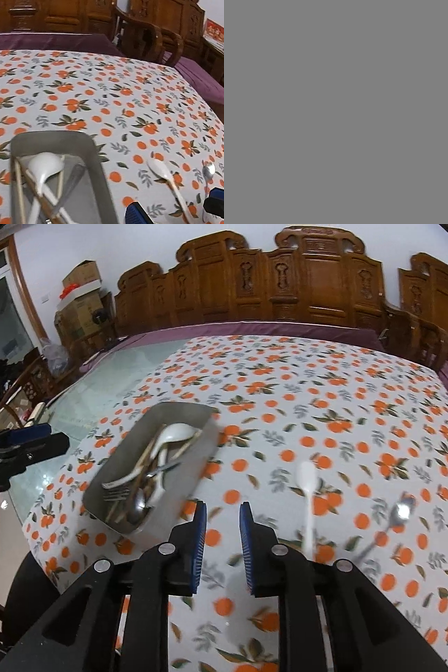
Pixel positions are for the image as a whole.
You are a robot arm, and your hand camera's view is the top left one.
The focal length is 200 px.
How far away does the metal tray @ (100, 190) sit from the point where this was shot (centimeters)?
roughly 27.0 cm
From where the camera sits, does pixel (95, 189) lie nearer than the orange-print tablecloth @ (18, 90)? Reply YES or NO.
YES
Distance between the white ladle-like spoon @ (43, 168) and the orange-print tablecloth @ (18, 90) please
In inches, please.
roughly 9.6 in
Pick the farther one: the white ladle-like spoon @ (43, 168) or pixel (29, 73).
pixel (29, 73)
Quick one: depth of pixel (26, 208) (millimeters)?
roughly 229 mm
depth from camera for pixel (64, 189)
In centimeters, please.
roughly 27.1 cm
